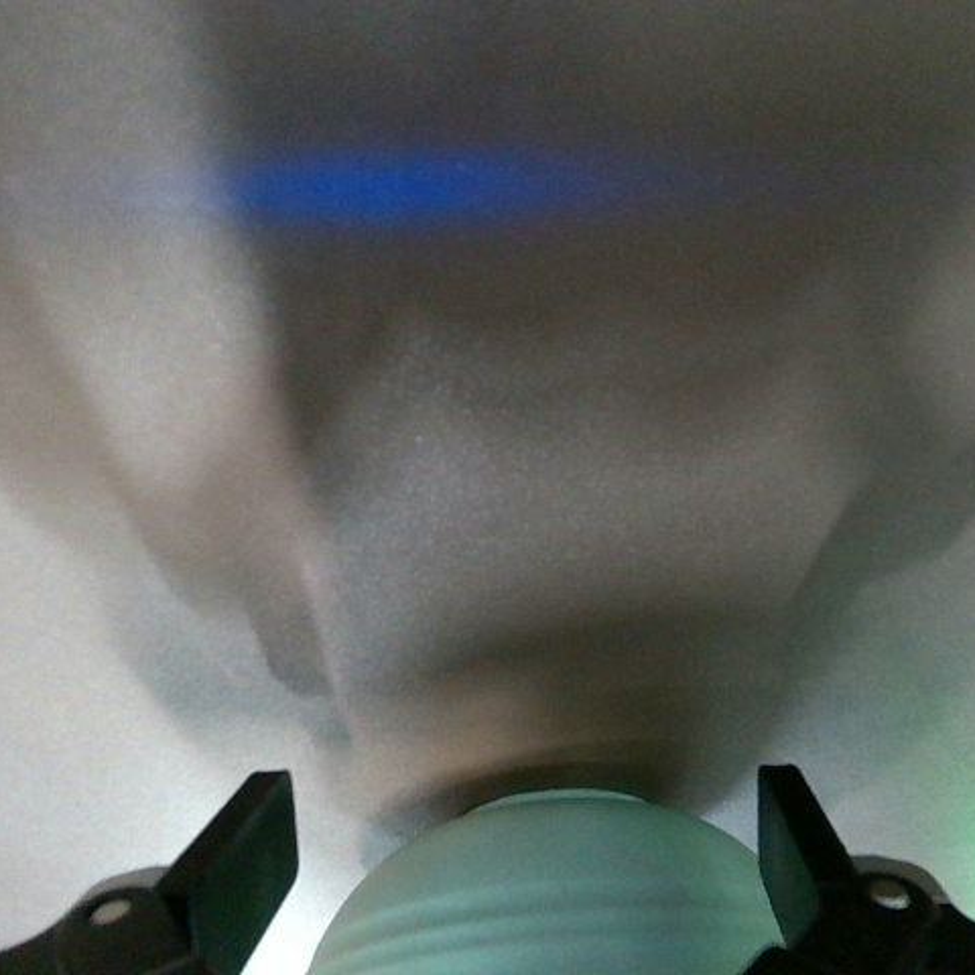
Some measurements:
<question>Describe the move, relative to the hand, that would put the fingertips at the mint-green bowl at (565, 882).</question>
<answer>Right: 0.008 m, then down: 0.006 m, then back: 0.028 m.</answer>
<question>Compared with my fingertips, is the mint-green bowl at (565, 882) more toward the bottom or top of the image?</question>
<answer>Bottom.</answer>
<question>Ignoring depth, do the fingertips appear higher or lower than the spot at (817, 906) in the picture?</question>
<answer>Higher.</answer>
